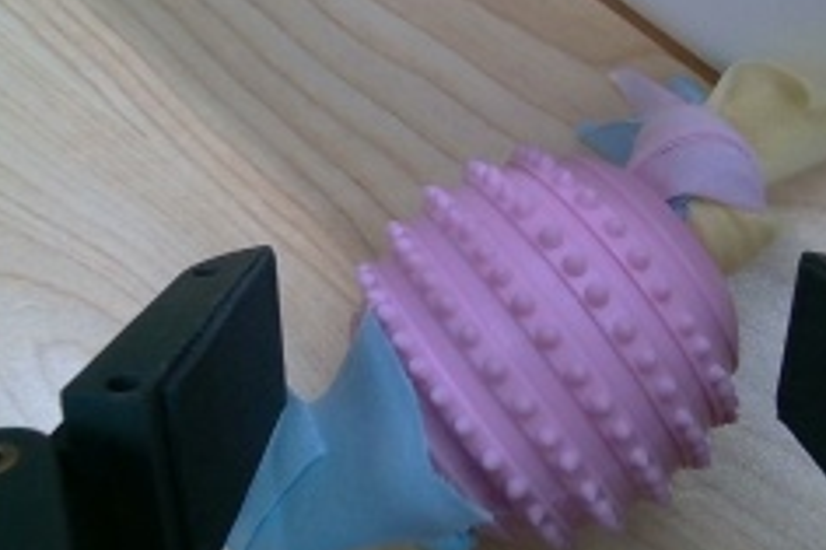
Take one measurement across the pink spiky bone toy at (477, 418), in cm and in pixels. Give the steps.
Actual size ≈ 4.1 cm
Edges: (352, 351), (633, 502)
Size in the image = √((633 − 352)² + (502 − 351)²) = 319 px
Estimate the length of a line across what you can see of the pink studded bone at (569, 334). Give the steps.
Actual size ≈ 4.0 cm
Edges: (420, 397), (717, 272)
Size in the image = √((717 − 420)² + (397 − 272)²) = 322 px
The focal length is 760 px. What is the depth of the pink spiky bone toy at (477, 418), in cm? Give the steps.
Depth = focal length × actual size ÷ size in the image = 760 × 4.1 ÷ 319 = 9.8 cm
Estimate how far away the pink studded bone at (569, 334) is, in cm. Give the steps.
Depth = focal length × actual size ÷ size in the image = 760 × 4.0 ÷ 322 = 9.4 cm
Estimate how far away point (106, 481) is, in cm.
6.6
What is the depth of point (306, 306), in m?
0.149
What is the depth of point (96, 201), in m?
0.157
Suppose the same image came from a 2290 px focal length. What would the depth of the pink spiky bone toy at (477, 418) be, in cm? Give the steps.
Depth = focal length × actual size ÷ size in the image = 2290 × 4.1 ÷ 319 = 29.4 cm
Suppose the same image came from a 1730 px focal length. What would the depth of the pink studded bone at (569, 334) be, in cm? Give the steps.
Depth = focal length × actual size ÷ size in the image = 1730 × 4.0 ÷ 322 = 21.5 cm
